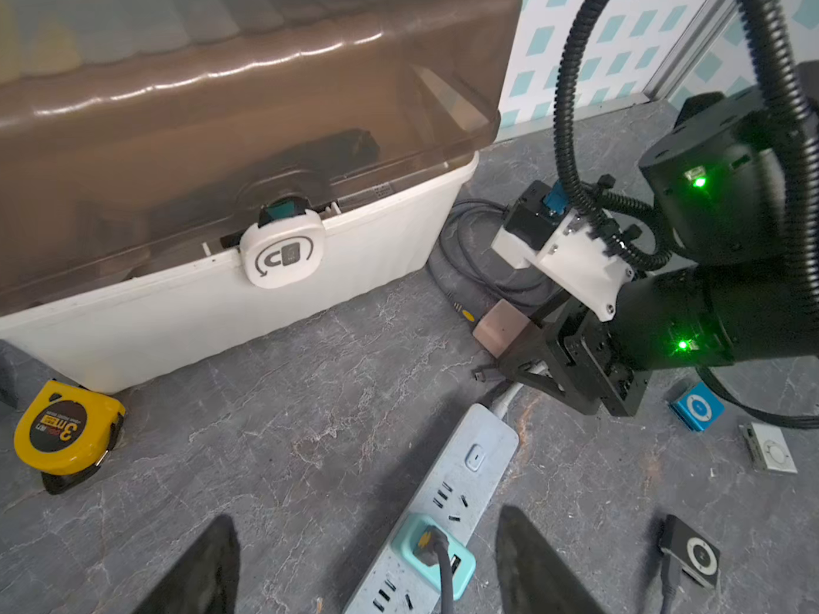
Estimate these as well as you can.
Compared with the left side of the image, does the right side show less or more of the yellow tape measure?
Less

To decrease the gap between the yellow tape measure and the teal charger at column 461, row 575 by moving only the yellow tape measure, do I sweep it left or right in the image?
Right

